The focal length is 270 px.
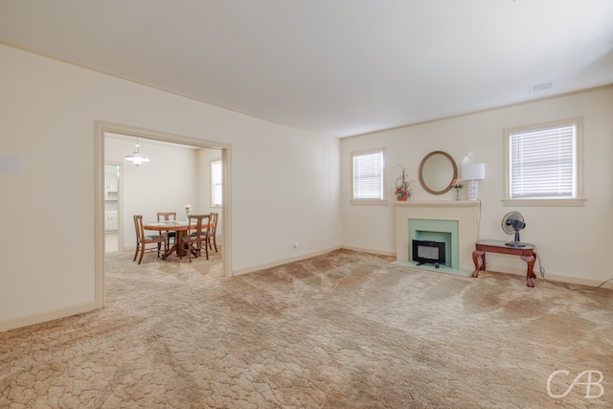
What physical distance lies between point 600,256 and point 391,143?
3.65 metres

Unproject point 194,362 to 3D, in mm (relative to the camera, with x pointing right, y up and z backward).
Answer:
(-843, -1194, -2051)

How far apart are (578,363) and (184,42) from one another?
421cm

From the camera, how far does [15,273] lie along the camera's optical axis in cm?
262

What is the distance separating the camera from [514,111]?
4.34 metres

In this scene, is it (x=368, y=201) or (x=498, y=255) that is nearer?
(x=498, y=255)

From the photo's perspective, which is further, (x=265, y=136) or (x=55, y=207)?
(x=265, y=136)

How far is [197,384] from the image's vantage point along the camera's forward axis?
1.81 m

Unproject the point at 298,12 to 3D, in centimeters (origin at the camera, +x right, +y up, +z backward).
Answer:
(-7, 154, -218)

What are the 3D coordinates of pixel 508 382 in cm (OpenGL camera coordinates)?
(135, -120, -182)

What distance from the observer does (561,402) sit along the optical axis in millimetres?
1642

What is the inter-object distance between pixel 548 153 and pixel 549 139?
216 mm

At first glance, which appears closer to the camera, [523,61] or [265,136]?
[523,61]

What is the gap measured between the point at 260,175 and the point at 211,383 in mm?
3466

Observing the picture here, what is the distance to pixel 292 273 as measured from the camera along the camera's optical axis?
178 inches

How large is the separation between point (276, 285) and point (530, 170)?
4293 millimetres

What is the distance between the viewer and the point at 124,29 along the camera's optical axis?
2357mm

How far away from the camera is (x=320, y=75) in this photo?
3.27 metres

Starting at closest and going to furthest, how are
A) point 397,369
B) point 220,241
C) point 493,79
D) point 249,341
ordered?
point 397,369, point 249,341, point 493,79, point 220,241

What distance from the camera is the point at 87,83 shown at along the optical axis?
3.02 m

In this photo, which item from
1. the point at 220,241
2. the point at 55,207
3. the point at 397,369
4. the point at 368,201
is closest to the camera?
the point at 397,369

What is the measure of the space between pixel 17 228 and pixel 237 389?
106 inches

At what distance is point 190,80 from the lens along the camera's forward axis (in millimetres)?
3371
